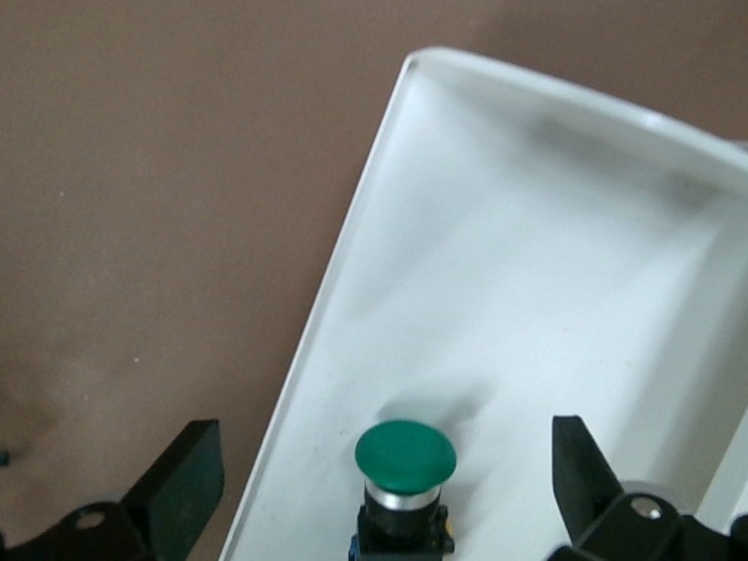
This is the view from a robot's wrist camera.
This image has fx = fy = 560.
Along the gripper's own axes, the green button located at (405, 455) is offset from the fingertips by 0.2 inches to the right, 1.3 inches down and 1.6 inches forward.
